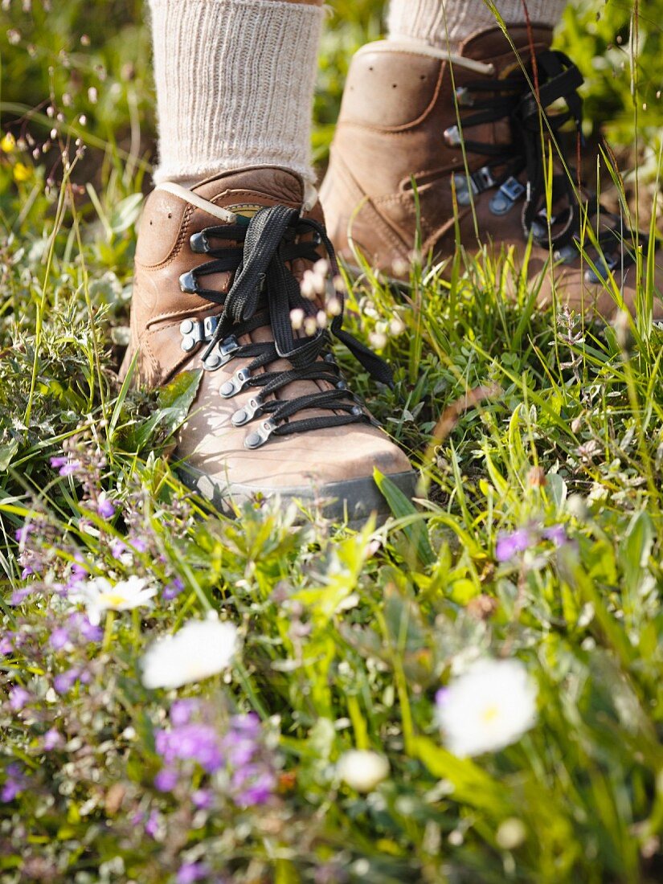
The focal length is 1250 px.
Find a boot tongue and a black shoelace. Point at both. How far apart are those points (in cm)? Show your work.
Boot tongue: pixel (246, 205), depth ≈ 62.1 cm
Black shoelace: pixel (272, 311), depth ≈ 61.8 cm
Difference across the image ≈ 5.4 cm
Depth difference = 62.1 − 61.8 = 0.3 cm
Total distance = √(difference across the image² + depth difference²) = √(5.4² + 0.3²) = 5.4 cm
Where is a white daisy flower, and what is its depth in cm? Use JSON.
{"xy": [486, 707], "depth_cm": 41.6}
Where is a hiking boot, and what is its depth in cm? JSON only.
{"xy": [255, 346], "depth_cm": 61.6}
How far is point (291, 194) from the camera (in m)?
0.635
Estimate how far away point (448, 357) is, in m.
0.635
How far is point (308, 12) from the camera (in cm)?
63.2
